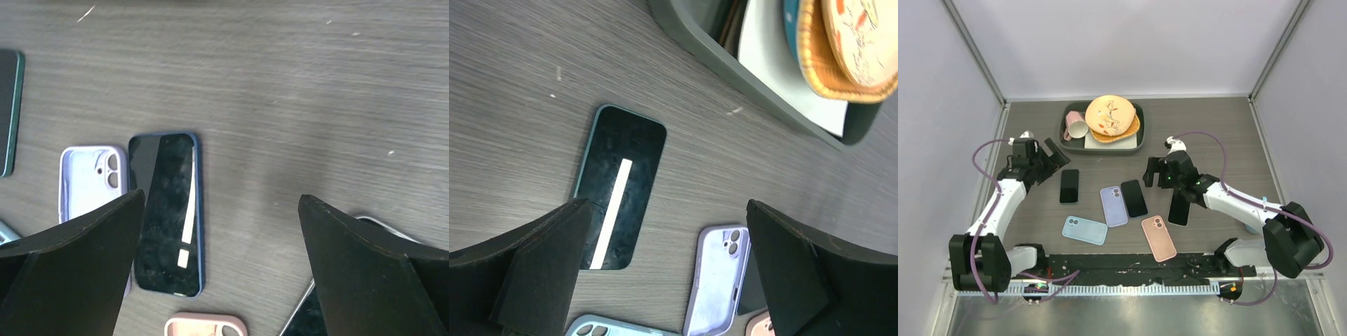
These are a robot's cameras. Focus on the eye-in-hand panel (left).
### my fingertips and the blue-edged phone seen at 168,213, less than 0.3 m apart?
Yes.

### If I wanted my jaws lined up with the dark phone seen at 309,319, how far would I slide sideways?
68 mm right or so.

